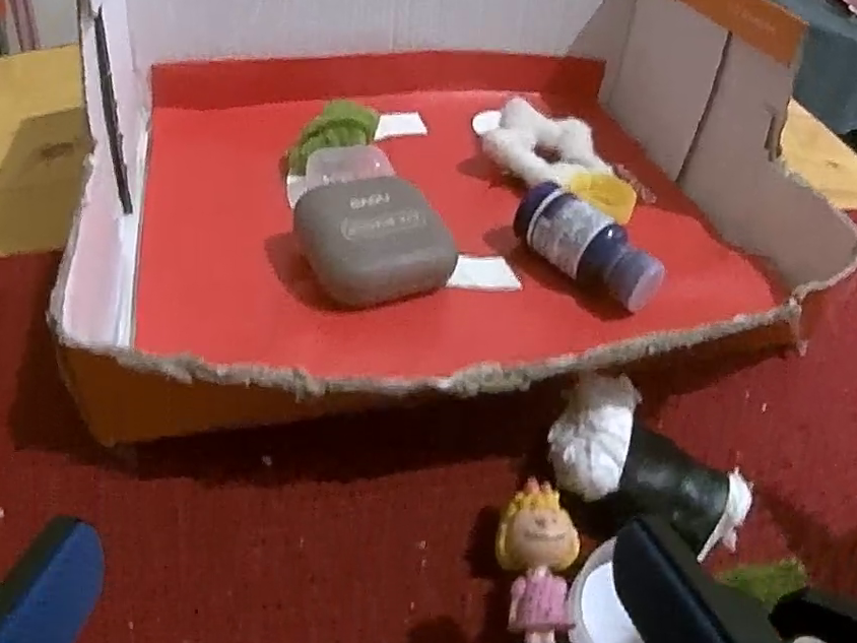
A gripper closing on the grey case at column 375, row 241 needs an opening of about 4.9 cm.
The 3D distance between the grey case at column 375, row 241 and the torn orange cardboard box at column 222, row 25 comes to 15.9 cm.
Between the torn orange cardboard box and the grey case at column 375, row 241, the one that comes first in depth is the grey case.
